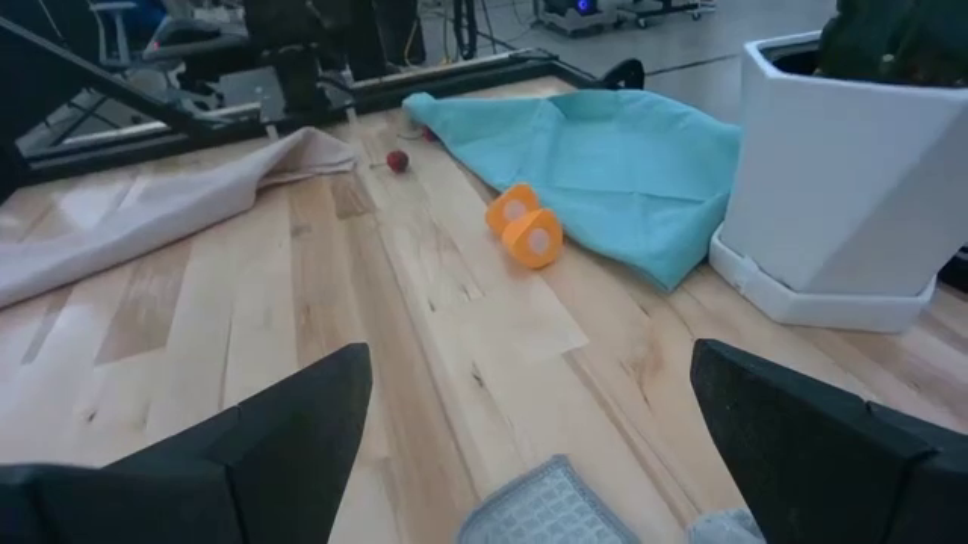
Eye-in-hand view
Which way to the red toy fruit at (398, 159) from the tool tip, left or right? Left, no doubt.
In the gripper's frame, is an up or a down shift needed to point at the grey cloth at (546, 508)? Go down.
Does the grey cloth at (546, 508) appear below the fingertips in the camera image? Yes.
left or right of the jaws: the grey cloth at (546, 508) Right, judging by the image.
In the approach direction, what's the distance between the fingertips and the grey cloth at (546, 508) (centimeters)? 6.4 centimeters forward.
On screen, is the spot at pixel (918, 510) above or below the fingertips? In the photo, the spot at pixel (918, 510) is below the fingertips.
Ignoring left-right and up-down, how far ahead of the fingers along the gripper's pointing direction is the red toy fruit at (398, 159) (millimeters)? I'd say 430 millimeters.
